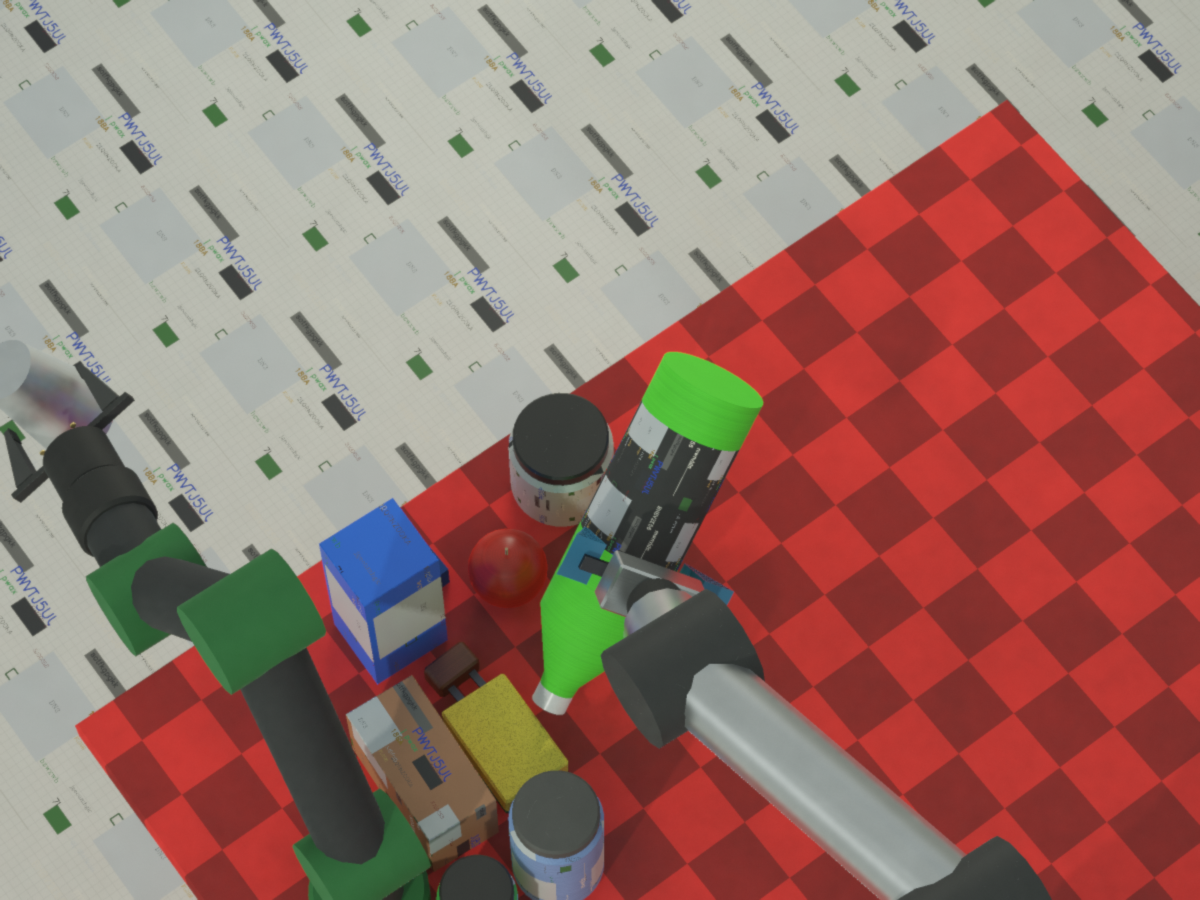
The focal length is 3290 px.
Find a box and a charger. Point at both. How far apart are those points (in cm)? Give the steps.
Box: at (423, 771), depth ≈ 263.3 cm
Charger: at (453, 671), depth ≈ 273.0 cm
Offset across the image ≈ 7.6 cm
Depth offset = 273.0 − 263.3 = 9.7 cm
Distance = √(offset across the image² + depth offset²) = √(7.6² + 9.7²) = 12.3 cm
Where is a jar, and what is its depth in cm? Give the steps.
Location: (558, 457)
Opposite edges: (526, 513), (584, 398)
Size in the image = √((584 − 526)² + (513 − 398)²) = 129 px
True size ≈ 11.4 cm
Distance = focal length × true size / size in the image = 3290 × 11.4 / 129 = 290.7 cm
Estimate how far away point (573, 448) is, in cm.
273.9
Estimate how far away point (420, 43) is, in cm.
375.3
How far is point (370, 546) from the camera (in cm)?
261.9
